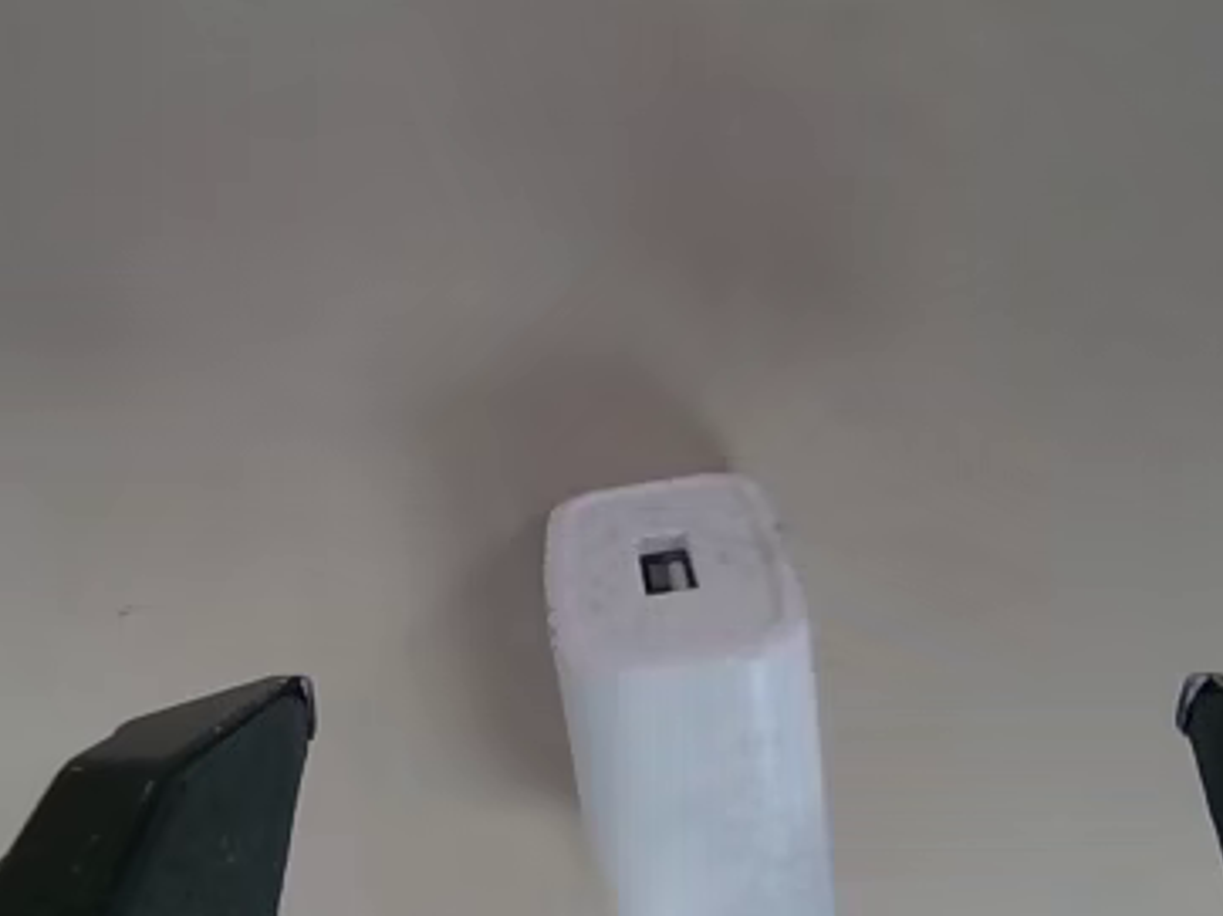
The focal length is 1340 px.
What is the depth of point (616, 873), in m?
0.128
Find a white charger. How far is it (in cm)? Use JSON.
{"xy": [680, 637], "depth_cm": 11.8}
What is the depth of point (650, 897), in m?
0.128
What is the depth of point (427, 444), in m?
0.141
